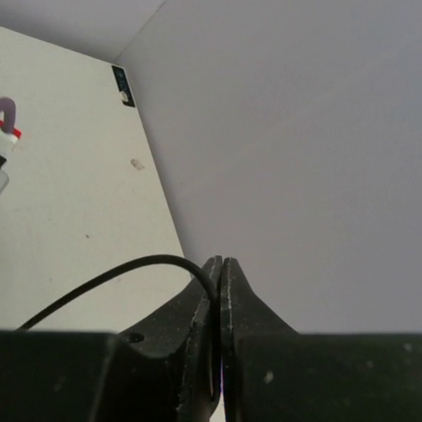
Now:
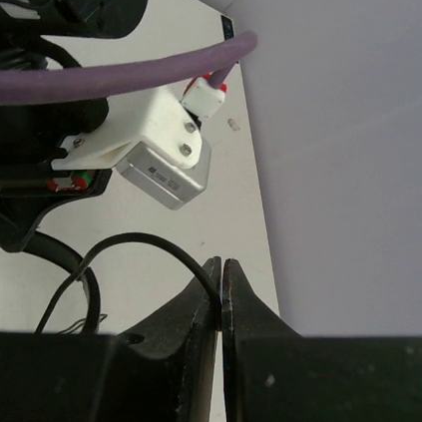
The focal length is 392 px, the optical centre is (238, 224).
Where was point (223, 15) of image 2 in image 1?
[114, 65]
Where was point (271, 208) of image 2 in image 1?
[186, 235]
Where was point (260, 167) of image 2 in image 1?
[170, 199]
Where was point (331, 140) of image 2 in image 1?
[226, 165]
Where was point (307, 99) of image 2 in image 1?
[200, 131]
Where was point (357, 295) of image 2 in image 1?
[272, 302]
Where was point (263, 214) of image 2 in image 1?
[179, 243]
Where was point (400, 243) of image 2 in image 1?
[298, 247]
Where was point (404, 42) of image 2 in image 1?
[269, 71]
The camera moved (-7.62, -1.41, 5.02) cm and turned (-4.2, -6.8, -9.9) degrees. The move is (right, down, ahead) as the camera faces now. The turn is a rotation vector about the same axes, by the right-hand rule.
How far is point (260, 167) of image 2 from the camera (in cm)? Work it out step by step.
In image 1: (170, 199)
Lens distortion: small
Without the rotation = (170, 199) rotated by (4.2, 6.8, 9.9) degrees = (224, 163)
Shift in x = 224 − 260 = -36 px
Pixels from centre = 224 − 238 = -14 px
Depth = (focal length × move right − pixels from centre × move ahead) / shift = (392 × (-7.62) − (-14) × 5.02) / (-36) = (-2987.04 − (-70.28)) / (-36) = -2916.76 / (-36) = 81.0 cm
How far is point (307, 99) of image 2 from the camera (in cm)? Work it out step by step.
In image 1: (200, 131)
Lens distortion: small
Without the rotation = (200, 131) rotated by (4.2, 6.8, 9.9) degrees = (265, 99)
Shift in x = 265 − 307 = -42 px
Pixels from centre = 265 − 238 = 27 px
Depth = (focal length × move right − pixels from centre × move ahead) / shift = (392 × (-7.62) − 27 × 5.02) / (-42) = (-2987.04 − 135.54) / (-42) = -3122.58 / (-42) = 74.3 cm
